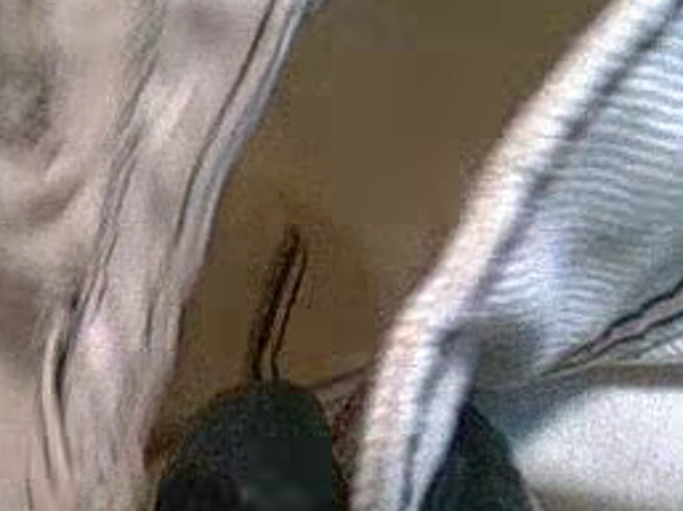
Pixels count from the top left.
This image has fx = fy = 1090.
Query: Tell me if the garment @ (671, 248) is beyond 5 cm from the camera. Write 1 for yes and 0 for no.
Result: 1
Query: Compute the depth of the surface at (450, 397) in camera coordinates.
Result: 7.0 cm
Query: Please give distance of the garment @ (671, 248) from the surface at (572, 176).
Result: 1.5 cm
Query: Report the depth value at the surface at (676, 6).
Result: 7.0 cm
Query: Compute the depth of the surface at (548, 264) in camera coordinates.
Result: 7.2 cm
Query: Please give distance of the surface at (548, 270) from the surface at (665, 187).
Result: 1.1 cm
Query: What depth does the camera see the surface at (559, 171) at?
Result: 7.0 cm
